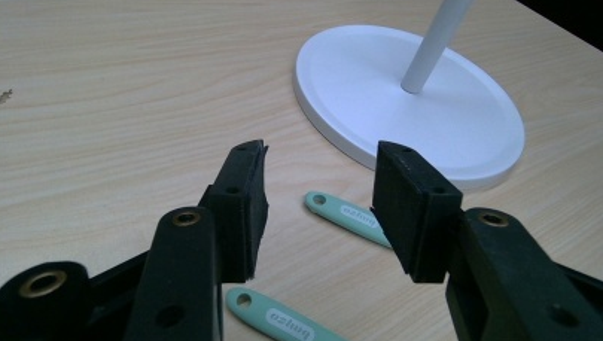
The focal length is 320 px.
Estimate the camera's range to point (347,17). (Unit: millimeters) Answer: 381
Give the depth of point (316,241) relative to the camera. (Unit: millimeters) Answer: 190
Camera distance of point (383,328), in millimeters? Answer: 167
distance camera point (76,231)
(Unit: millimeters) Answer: 166
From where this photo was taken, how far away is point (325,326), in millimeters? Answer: 162
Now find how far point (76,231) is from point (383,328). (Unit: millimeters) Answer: 167
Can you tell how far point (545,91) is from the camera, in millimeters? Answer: 361
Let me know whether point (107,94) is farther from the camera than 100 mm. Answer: yes
